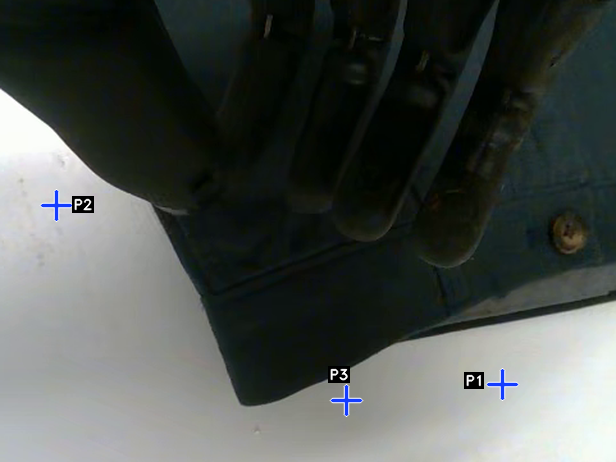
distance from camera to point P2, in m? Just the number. 0.178
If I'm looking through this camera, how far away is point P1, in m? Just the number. 0.232
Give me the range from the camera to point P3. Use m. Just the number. 0.205
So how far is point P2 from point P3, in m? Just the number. 0.135
